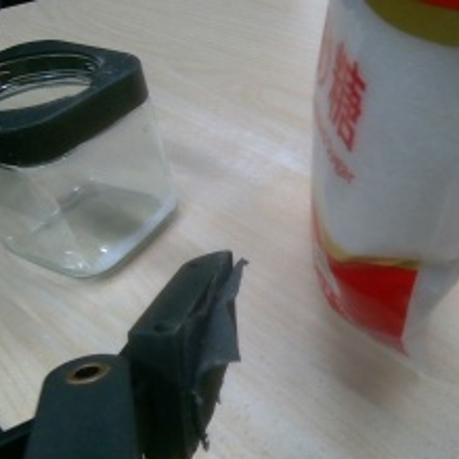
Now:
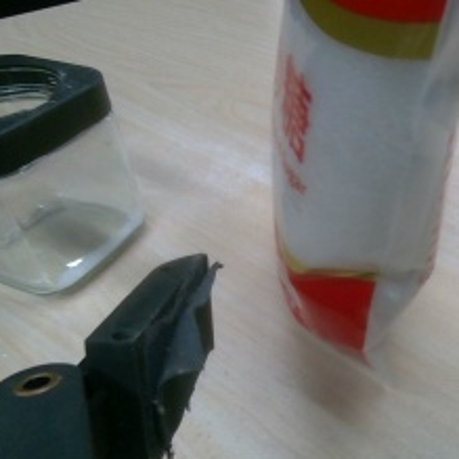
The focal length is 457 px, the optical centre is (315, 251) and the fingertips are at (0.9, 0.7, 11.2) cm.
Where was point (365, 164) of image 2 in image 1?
[419, 154]
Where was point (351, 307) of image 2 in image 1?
[391, 295]
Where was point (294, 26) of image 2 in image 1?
[346, 14]
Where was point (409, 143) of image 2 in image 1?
out of view
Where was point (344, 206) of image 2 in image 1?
[393, 195]
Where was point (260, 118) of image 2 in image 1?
[288, 104]
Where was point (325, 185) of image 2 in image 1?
[375, 174]
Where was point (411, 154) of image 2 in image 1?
out of view
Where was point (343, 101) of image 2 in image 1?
[401, 90]
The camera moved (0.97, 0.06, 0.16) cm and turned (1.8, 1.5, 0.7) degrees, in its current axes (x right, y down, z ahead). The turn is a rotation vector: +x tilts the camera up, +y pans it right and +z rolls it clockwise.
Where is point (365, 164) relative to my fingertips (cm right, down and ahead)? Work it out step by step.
Match in image 1: (419, 154)
Lens distortion: small
With the camera's turn undone = (419, 154) rotated by (-1.8, -1.5, -0.7) degrees = (405, 168)
Shift in x = 405 − 365 = 40 px
Pixels from centre = 405 − 315 = 90 px
Depth = (focal length × move right − pixels from centre × move ahead) / shift = (457 × 0.97 − 90 × 0.16) / 40 = (443.29 − 14.4) / 40 = 428.89 / 40 = 10.7 cm
Right of the camera = (x − centre x) × depth / focal length = (365 − 315) × 10.7 / 457 = 1.2 cm
Down from the camera = (y − centre y) × depth / focal length = (164 − 251) × 10.7 / 457 = -2.0 cm
From the fingertips = (right, down, depth) − fingertips = (1.2, -2.0, 10.7) − (0.9, 0.7, 11.2) = (0.3, -2.7, -0.5) cm
Between the fingers? no
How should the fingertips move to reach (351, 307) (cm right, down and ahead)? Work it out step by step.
Match in image 1: (391, 295)
Lens distortion: small
With the camera's turn undone = (391, 295) rotated by (-1.8, -1.5, -0.7) degrees = (380, 308)
Shift in x = 380 − 351 = 29 px
Pixels from centre = 380 − 315 = 65 px
Depth = (focal length × move right − pixels from centre × move ahead) / shift = (457 × 0.97 − 65 × 0.16) / 29 = (443.29 − 10.4) / 29 = 432.89 / 29 = 14.9 cm
Right of the camera = (x − centre x) × depth / focal length = (351 − 315) × 14.9 / 457 = 1.2 cm
Down from the camera = (y − centre y) × depth / focal length = (307 − 251) × 14.9 / 457 = 1.8 cm
From the fingertips = (right, down, depth) − fingertips = (1.2, 1.8, 14.9) − (0.9, 0.7, 11.2) = (0.3, 1.1, 3.7) cm
Between the fingers? no
